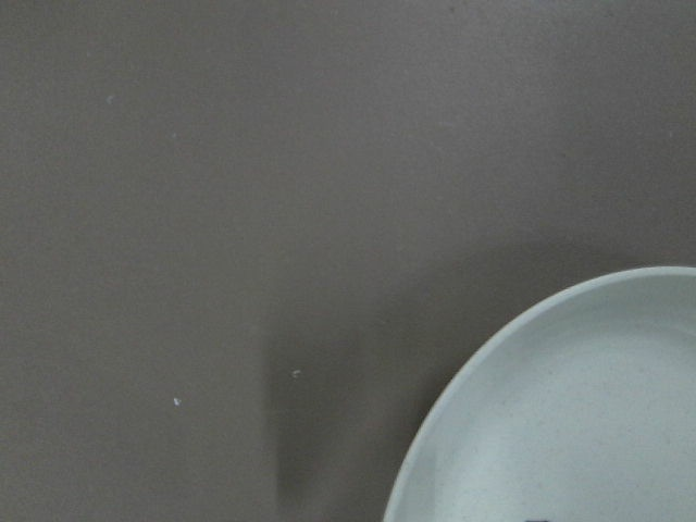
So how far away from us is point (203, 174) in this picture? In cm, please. approx. 17 cm
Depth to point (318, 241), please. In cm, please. approx. 18 cm
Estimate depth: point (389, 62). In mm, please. approx. 188 mm
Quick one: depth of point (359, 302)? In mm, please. approx. 177 mm
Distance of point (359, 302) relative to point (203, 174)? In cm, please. approx. 7 cm
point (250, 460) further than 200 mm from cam no
